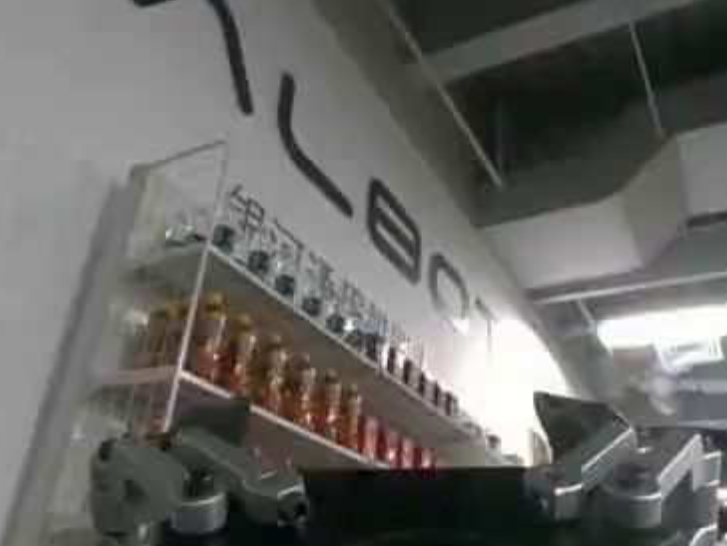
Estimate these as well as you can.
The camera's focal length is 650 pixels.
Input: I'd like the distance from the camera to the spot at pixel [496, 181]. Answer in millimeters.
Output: Looks like 1885mm.
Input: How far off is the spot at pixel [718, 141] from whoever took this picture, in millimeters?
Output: About 1639mm from the camera.
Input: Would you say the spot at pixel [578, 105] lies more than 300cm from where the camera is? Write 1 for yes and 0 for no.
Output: 0
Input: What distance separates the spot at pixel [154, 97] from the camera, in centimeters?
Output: 85.8cm, roughly.
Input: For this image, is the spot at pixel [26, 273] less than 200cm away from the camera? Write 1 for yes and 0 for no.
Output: 1
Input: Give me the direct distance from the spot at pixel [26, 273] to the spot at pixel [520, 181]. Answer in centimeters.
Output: approx 145.9cm
